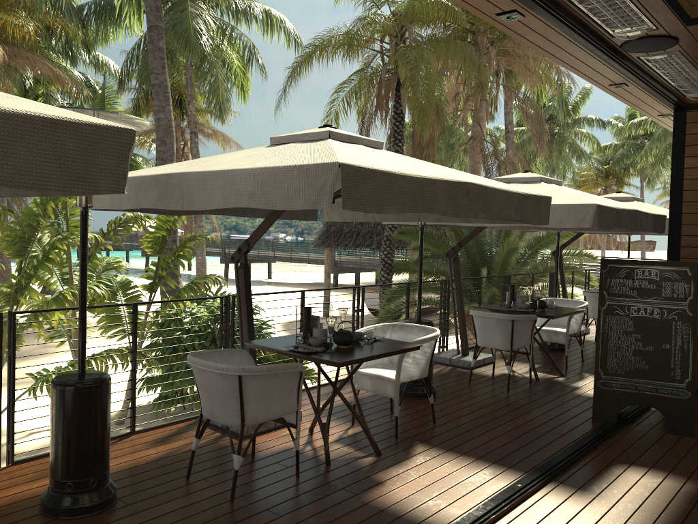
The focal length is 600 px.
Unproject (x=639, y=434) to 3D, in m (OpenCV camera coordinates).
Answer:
(2.34, 1.48, 4.88)

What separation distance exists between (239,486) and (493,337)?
3365mm

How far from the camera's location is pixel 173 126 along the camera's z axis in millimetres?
11528

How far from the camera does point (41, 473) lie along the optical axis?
378cm

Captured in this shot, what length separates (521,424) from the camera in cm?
506

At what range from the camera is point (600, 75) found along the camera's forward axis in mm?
5219

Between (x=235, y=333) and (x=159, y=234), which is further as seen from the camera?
(x=235, y=333)

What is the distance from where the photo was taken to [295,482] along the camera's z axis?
3.76 m

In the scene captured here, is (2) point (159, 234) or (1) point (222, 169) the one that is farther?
(2) point (159, 234)

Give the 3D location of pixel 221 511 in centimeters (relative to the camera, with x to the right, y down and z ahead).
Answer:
(-70, 144, 333)

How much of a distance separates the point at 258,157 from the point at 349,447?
86.4 inches

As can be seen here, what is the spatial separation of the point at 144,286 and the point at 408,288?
5.28 m

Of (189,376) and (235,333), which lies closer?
(189,376)

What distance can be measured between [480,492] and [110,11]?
2172 centimetres

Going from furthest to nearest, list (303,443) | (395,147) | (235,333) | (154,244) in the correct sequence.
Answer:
(395,147)
(235,333)
(154,244)
(303,443)

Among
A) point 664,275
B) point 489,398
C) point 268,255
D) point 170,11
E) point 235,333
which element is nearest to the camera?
point 664,275

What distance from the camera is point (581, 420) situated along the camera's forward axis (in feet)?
17.1

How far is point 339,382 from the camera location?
6.28m

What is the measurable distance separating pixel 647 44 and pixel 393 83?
9.24 meters

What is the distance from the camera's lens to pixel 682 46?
14.4 feet

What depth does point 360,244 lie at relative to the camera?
2279 centimetres

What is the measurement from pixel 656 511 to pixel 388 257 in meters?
10.8

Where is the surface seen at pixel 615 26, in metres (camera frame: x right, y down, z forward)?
(1.82, -1.52, 4.12)
